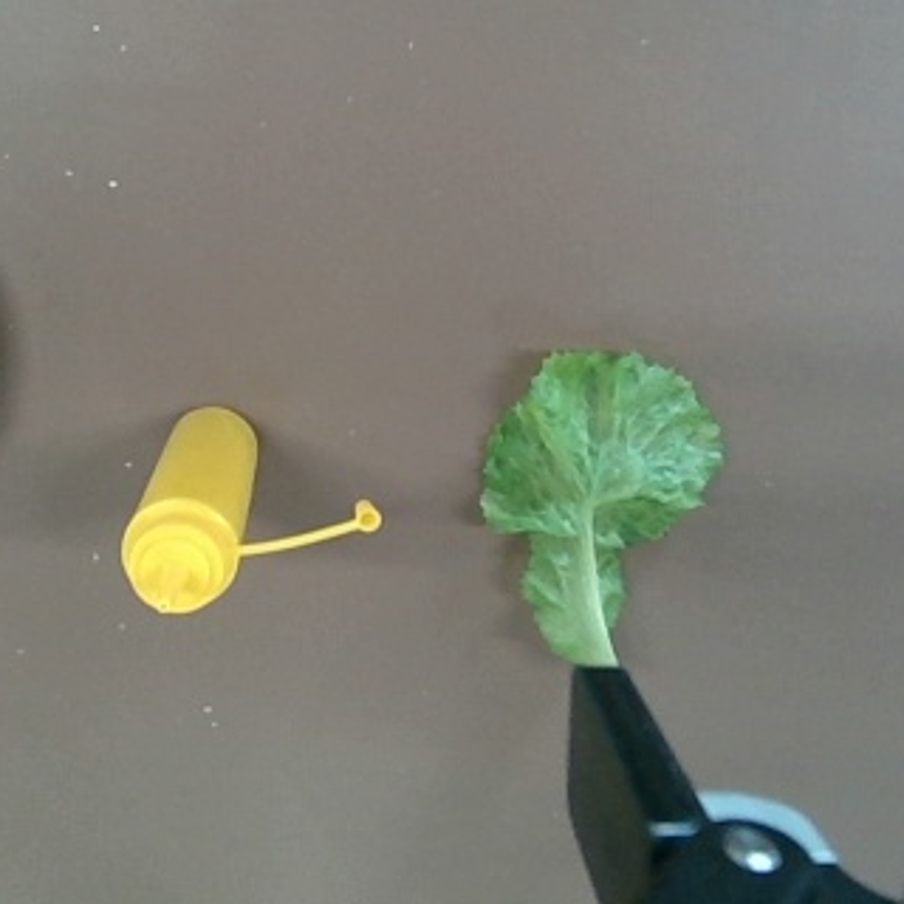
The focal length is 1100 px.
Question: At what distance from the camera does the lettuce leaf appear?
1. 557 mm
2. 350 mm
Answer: 1

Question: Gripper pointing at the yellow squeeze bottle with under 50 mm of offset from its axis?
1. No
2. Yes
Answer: 1

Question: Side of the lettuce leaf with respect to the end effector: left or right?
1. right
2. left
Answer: 1

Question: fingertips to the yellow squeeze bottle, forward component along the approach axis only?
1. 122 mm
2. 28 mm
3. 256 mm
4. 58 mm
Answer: 3

